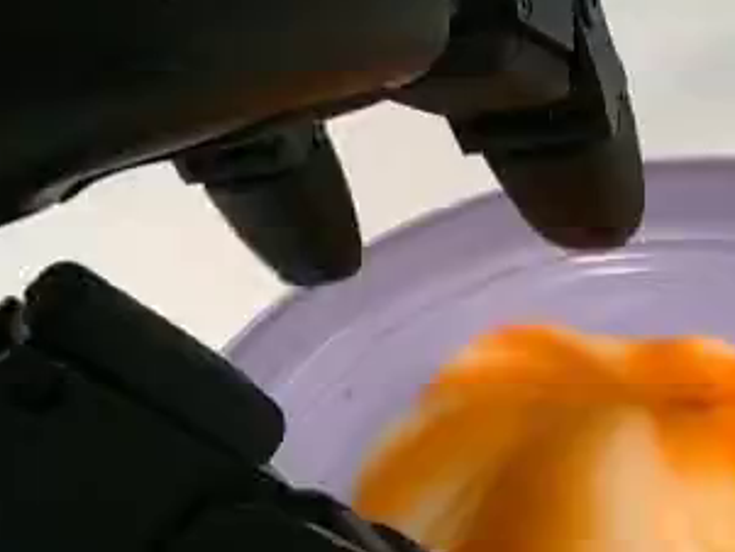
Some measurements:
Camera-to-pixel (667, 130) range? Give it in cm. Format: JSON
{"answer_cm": 34.2}
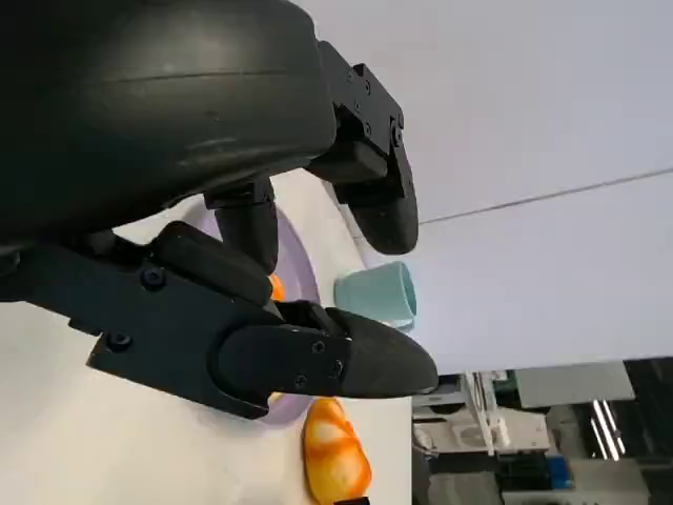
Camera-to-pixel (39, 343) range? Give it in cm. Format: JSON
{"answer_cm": 19.6}
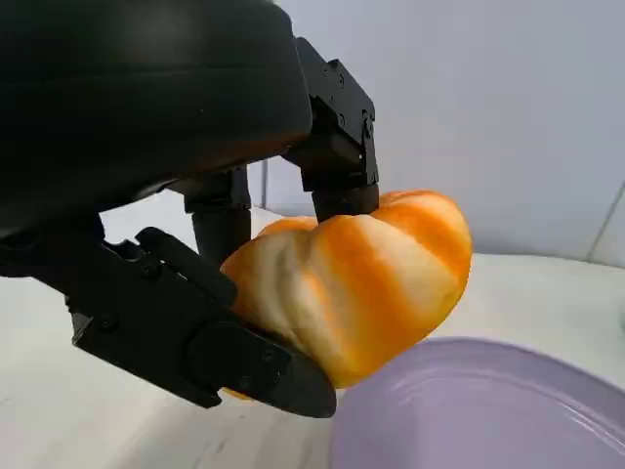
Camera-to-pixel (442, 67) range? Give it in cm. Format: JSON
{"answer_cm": 38.8}
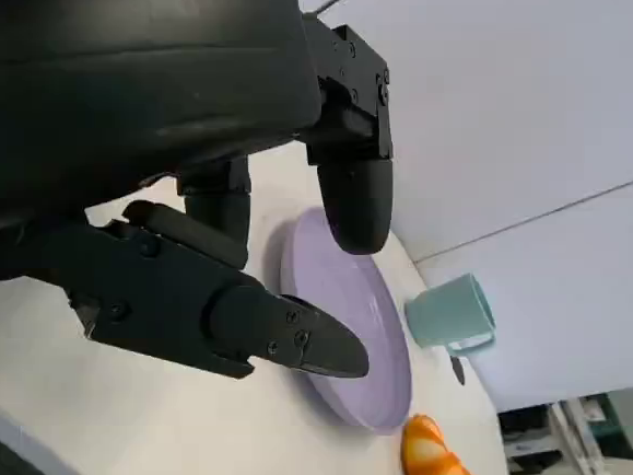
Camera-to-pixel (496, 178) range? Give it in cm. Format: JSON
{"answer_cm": 60.4}
